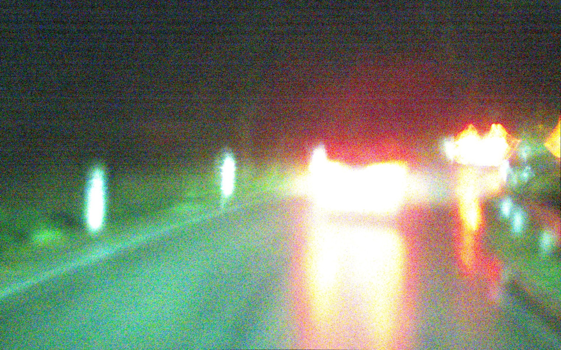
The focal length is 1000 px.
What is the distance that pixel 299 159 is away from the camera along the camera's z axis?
44886 mm

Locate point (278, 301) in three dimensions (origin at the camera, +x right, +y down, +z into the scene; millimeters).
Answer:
(-6, 1293, 9978)

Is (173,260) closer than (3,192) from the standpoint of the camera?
Yes

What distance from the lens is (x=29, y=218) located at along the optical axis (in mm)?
27113

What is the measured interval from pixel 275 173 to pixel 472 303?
3526 centimetres

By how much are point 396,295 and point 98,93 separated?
95.5 feet

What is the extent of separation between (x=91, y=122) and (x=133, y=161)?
12.7 feet

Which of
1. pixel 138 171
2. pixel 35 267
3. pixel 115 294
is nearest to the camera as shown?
pixel 115 294

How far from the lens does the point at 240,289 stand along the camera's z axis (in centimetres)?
1100

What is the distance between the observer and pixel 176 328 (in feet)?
28.4

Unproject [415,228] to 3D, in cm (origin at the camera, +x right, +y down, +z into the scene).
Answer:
(263, 108, 1920)

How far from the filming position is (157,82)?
37959 mm

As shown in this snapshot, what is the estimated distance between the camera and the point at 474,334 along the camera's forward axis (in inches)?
345

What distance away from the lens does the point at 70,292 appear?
10778mm

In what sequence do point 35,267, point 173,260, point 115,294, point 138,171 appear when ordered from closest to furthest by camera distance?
1. point 115,294
2. point 35,267
3. point 173,260
4. point 138,171

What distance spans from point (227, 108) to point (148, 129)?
5.17 metres

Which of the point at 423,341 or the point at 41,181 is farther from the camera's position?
the point at 41,181

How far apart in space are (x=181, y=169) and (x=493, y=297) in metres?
23.2

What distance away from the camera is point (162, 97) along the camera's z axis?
117 ft

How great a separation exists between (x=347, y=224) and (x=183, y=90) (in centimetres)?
1882

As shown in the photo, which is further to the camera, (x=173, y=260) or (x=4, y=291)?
(x=173, y=260)

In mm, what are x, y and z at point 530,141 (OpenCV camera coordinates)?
(9396, -1108, 37342)

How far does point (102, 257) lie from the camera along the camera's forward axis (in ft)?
45.9
